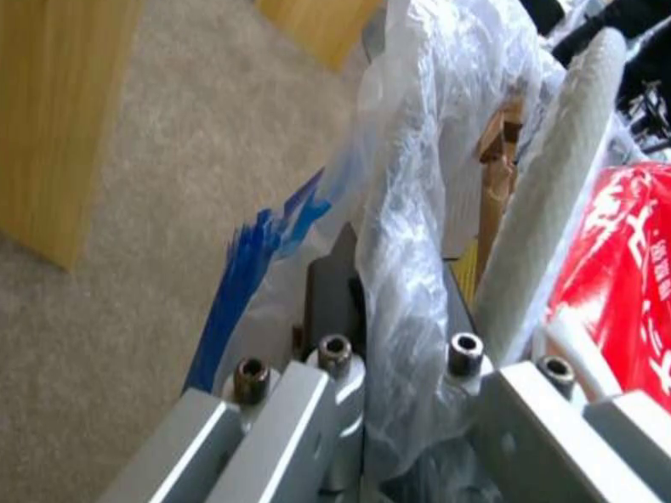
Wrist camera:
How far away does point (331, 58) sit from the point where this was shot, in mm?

The camera is 1027 mm from point (331, 58).

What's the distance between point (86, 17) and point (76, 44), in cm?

roughly 2.2 cm

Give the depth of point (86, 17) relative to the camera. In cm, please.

It's roughly 31.2 cm from the lens.

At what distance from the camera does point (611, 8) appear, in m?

Its depth is about 1.884 m.

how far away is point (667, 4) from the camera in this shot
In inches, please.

It's roughly 70.2 in from the lens.

